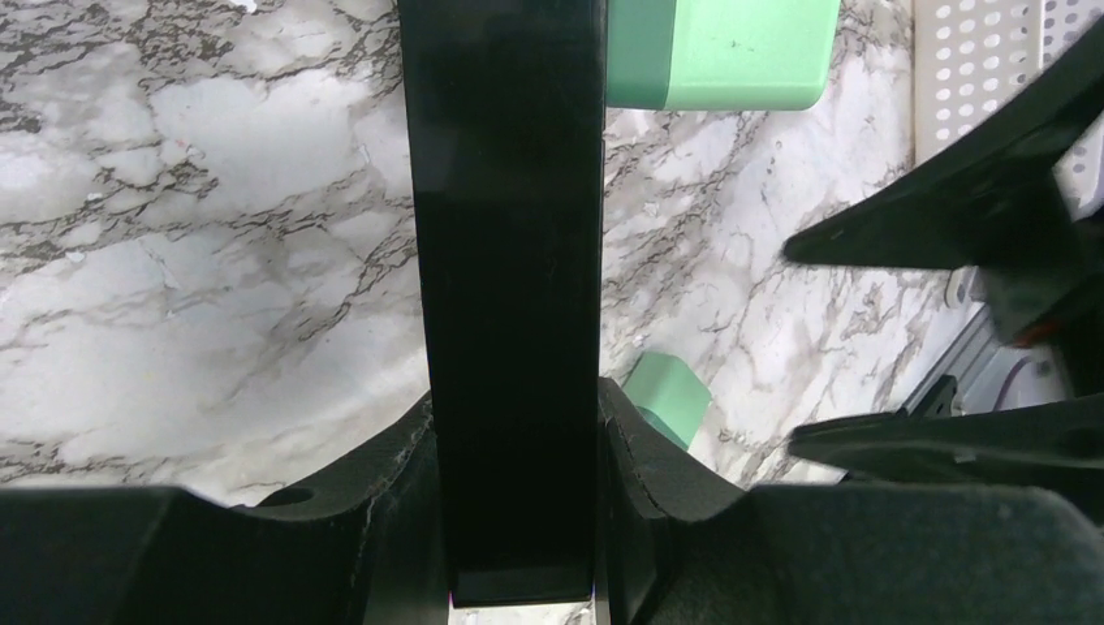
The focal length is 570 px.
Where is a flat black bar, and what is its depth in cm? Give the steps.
Pixel: (514, 261)
Endpoints: (422, 303), (599, 303)
Apparent size = 599 − 422 = 177 px
Real size ≈ 2.9 cm
Depth = focal length × real size ÷ apparent size = 570 × 2.9 ÷ 177 = 9.3 cm
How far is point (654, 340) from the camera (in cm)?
30.2
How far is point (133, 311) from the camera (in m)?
0.166
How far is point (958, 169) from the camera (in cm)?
19.4
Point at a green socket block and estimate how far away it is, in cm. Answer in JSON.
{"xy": [723, 52], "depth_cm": 10.0}
